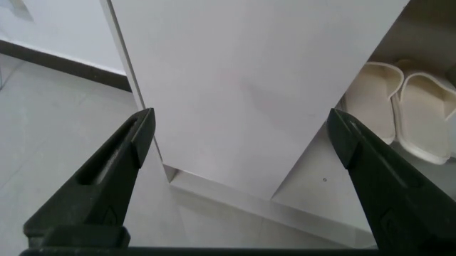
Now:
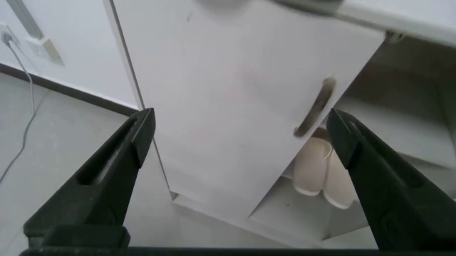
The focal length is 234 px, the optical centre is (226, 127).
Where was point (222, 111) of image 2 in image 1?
out of view
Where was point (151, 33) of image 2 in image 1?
out of view
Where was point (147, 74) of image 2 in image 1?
out of view
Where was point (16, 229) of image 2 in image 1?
out of view
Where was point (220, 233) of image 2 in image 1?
[233, 225]
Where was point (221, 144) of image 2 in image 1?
[237, 12]
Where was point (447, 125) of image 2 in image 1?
out of view
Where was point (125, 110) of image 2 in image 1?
[111, 78]
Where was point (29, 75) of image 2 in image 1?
out of view
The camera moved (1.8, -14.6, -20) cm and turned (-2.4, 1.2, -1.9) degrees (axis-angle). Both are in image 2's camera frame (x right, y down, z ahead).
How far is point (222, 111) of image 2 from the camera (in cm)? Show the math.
Same point in image 1: out of view, so can't triangulate
Depth: about 34.2 cm
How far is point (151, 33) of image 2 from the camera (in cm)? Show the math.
Same point in image 1: out of view, so can't triangulate
Depth: about 27.1 cm
